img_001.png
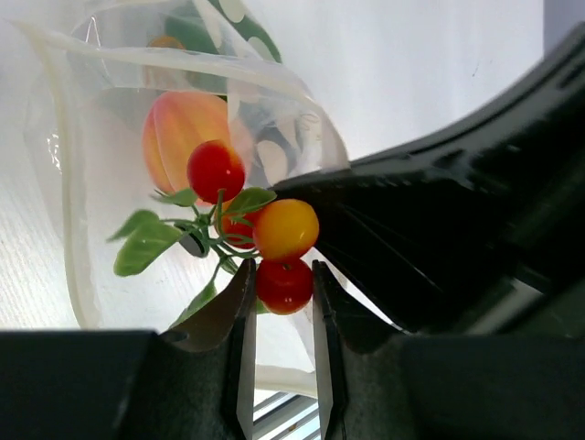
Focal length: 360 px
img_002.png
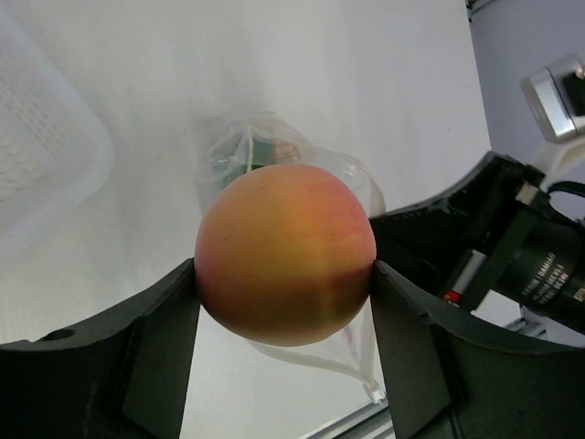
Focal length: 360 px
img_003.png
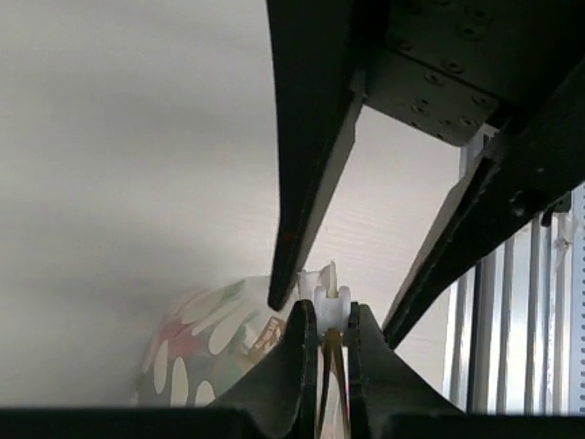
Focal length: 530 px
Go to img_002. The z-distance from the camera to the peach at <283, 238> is 118 millimeters.
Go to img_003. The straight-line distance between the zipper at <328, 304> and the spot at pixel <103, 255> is 283 millimeters.
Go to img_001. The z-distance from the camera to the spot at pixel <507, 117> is 105 millimeters.
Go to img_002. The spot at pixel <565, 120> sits 185 millimeters from the camera.
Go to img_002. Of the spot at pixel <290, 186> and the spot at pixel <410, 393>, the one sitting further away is the spot at pixel <290, 186>.
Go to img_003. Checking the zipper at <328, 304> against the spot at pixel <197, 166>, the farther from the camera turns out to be the spot at pixel <197, 166>.
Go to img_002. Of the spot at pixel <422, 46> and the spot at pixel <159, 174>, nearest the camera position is the spot at pixel <159, 174>.
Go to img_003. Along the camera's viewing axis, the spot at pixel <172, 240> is 397 millimeters out.
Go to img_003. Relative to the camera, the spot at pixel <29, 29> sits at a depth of 406 millimeters.
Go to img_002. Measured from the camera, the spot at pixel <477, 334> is 74 millimeters away.
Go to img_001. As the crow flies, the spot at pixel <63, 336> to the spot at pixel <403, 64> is 456 millimeters.
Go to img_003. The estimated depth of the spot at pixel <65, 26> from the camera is 414 millimeters.
